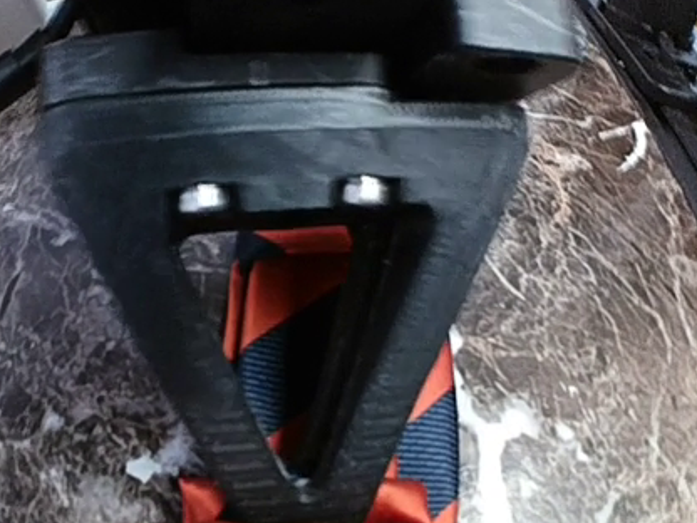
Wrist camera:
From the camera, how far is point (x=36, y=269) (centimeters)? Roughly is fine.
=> About 14 cm
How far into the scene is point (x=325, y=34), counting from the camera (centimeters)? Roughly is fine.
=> About 7 cm
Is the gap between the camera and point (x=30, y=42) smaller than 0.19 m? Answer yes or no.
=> Yes
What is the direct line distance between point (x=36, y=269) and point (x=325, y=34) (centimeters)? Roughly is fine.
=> About 12 cm
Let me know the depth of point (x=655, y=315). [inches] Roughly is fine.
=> About 6 in
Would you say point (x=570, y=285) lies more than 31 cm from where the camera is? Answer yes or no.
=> No
